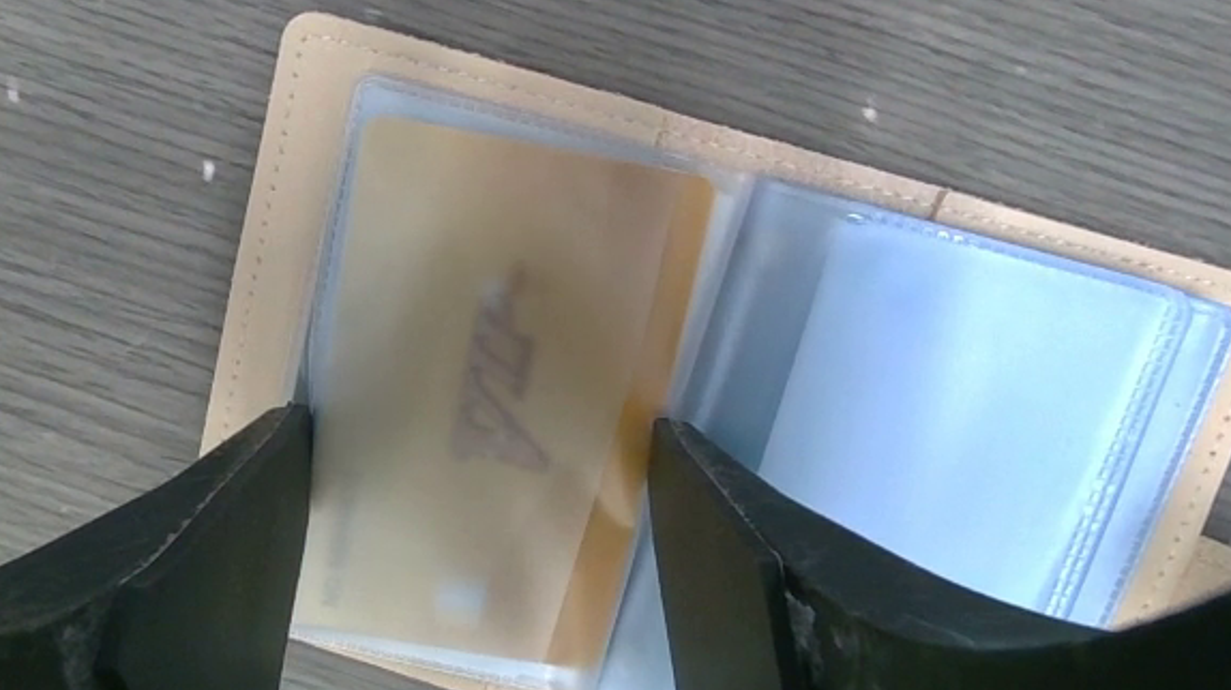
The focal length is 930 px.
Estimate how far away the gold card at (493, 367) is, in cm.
15.6
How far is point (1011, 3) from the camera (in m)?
0.135
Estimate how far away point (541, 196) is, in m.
0.142
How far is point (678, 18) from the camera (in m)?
0.140
